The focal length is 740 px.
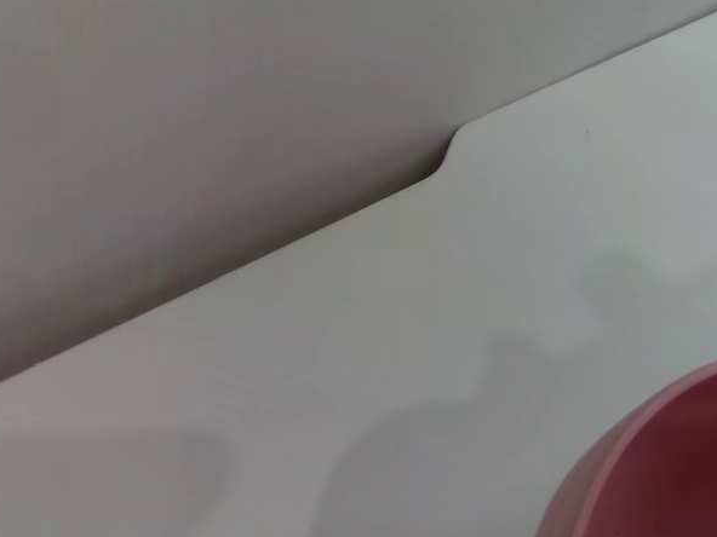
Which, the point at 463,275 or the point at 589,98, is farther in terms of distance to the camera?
the point at 589,98

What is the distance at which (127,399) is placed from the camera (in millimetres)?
327

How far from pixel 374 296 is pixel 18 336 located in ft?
0.572

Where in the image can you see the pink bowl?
[666,474]

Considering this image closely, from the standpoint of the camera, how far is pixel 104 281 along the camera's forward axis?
1.186ft

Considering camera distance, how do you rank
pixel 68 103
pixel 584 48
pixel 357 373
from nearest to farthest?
1. pixel 68 103
2. pixel 357 373
3. pixel 584 48

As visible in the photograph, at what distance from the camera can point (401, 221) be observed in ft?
1.385

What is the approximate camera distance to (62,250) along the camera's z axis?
0.328 m

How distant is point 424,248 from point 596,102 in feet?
0.651

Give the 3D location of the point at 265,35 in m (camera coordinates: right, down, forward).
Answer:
(-0.039, -0.097, 0.309)

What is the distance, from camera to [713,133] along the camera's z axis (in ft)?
1.719

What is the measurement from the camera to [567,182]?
1.531 feet

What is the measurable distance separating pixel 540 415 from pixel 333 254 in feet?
0.441

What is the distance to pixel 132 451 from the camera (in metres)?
0.313

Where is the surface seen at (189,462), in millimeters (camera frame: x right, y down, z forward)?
(-72, 83, 314)

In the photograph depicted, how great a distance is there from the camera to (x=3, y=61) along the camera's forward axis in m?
0.243

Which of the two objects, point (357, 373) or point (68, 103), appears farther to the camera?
point (357, 373)

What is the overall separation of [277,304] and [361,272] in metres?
0.050
